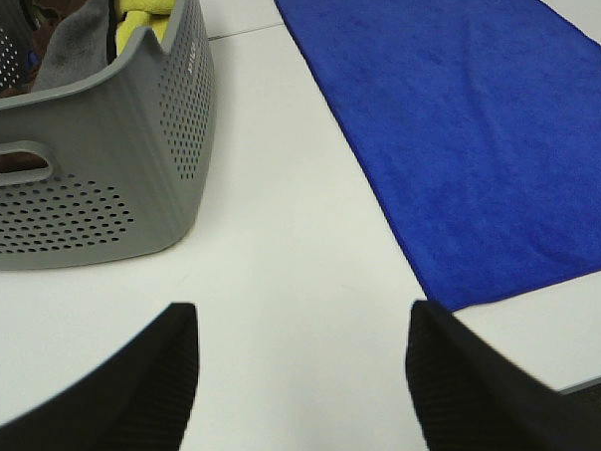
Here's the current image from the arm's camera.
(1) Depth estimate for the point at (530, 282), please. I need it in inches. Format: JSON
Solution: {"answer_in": 15.9}
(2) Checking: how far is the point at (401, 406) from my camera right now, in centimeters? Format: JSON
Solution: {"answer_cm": 35.2}
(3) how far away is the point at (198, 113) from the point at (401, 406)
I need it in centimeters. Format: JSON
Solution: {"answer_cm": 32.2}
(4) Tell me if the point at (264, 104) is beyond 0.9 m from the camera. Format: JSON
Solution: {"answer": false}
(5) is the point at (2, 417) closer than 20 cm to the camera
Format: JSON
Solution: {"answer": false}
